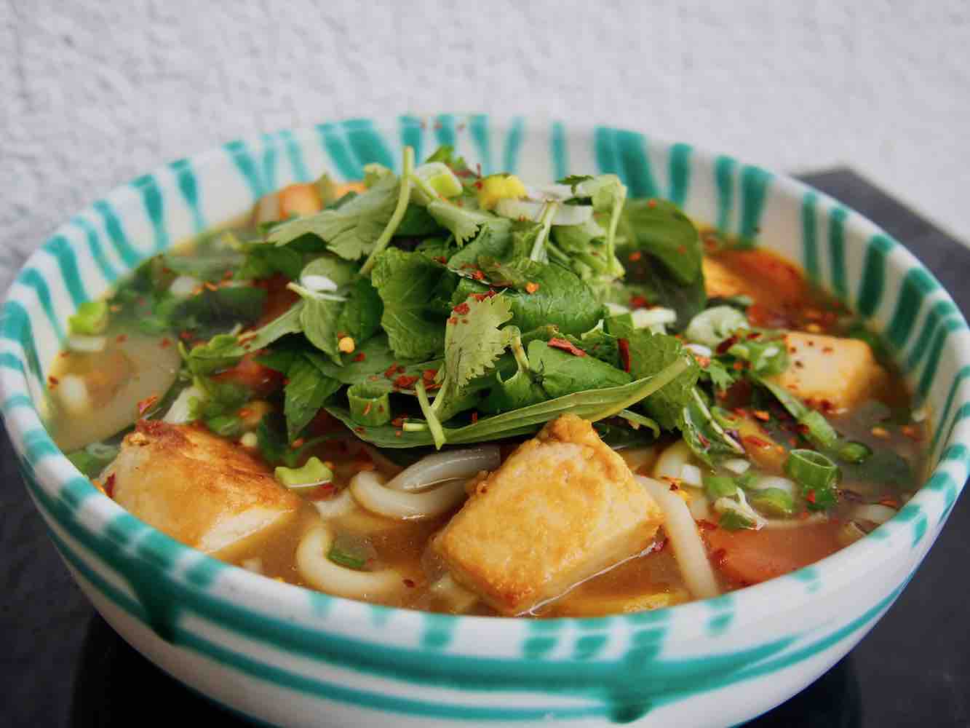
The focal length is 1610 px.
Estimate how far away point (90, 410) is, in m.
0.32
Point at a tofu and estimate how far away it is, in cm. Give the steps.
Position in the image: (547, 520)
Opposite edges: (452, 576), (629, 471)
Apparent size = sqrt((629 - 452)^2 + (576 - 471)^2) = 206 px
Physical size: about 3.5 cm
Depth = focal length * physical size / apparent size = 1610 * 3.5 / 206 = 27.4 cm
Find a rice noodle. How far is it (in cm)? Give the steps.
Position in the image: (683, 541)
Opposite edges: (652, 479), (710, 595)
Apparent size = sqrt((710 - 652)^2 + (595 - 479)^2) = 130 px
Physical size: about 2.3 cm
Depth = focal length * physical size / apparent size = 1610 * 2.3 / 130 = 28.5 cm
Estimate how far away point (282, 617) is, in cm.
24.0
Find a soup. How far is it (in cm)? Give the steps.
Position in the image: (490, 399)
Opposite edges: (55, 372), (925, 426)
Apparent size = sqrt((925 - 55)^2 + (426 - 372)^2) = 872 px
Physical size: about 16.5 cm
Depth = focal length * physical size / apparent size = 1610 * 16.5 / 872 = 30.5 cm
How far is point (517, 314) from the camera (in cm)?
29.6
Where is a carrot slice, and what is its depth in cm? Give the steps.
Position in the image: (770, 550)
Opposite edges: (714, 558), (837, 541)
Apparent size = sqrt((837 - 714)^2 + (558 - 541)^2) = 124 px
Physical size: about 2.3 cm
Depth = focal length * physical size / apparent size = 1610 * 2.3 / 124 = 29.9 cm
